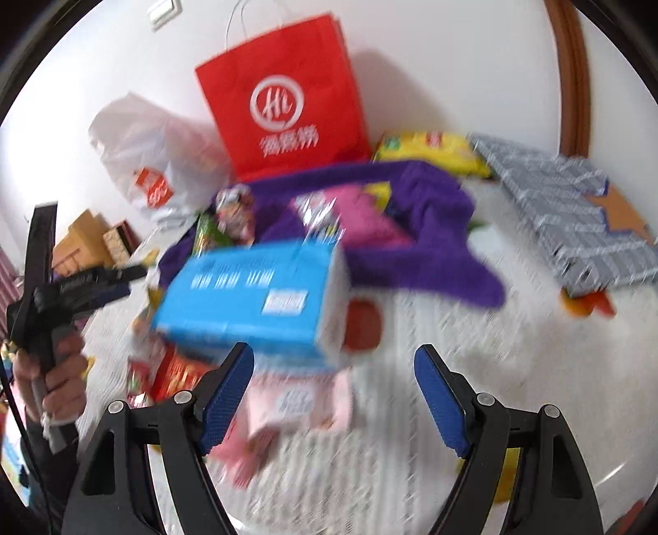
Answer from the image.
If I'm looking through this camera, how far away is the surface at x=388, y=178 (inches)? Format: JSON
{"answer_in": 13.2}
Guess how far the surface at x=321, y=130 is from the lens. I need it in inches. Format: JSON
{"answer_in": 12.5}
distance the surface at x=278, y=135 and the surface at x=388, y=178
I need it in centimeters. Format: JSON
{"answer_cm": 17.7}
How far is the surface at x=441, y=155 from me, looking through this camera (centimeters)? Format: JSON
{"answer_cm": 32.6}
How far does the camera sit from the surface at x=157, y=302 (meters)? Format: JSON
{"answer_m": 0.199}
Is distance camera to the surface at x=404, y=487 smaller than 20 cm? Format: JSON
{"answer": true}
